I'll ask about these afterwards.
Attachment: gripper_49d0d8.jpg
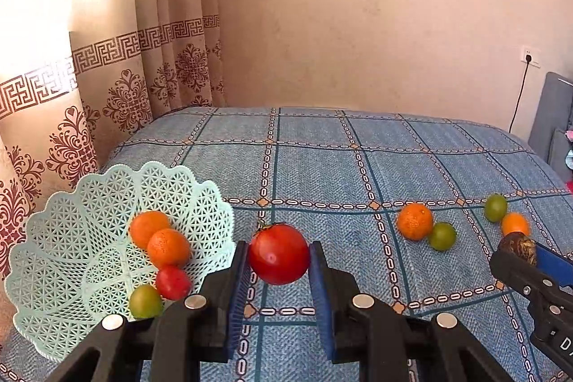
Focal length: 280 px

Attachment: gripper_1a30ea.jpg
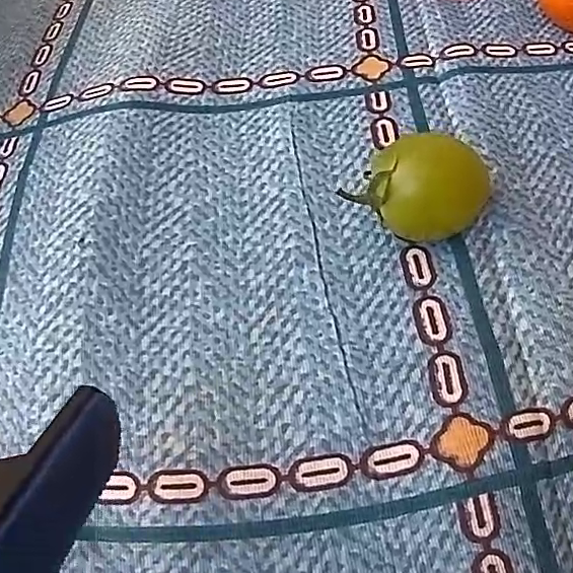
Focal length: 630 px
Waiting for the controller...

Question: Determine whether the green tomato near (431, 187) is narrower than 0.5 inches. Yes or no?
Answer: No.

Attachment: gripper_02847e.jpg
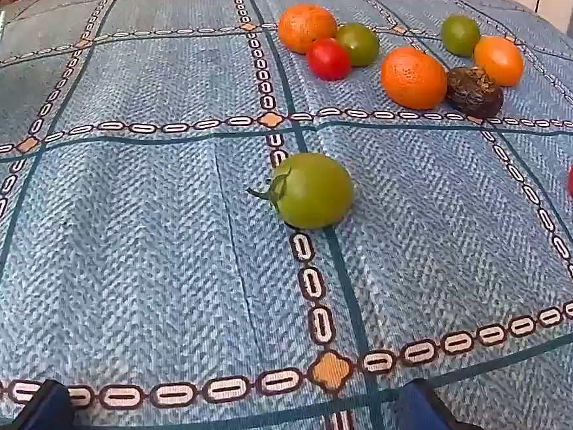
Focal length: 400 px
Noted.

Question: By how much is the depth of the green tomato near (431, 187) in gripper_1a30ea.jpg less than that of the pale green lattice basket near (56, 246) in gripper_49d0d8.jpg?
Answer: 2 inches.

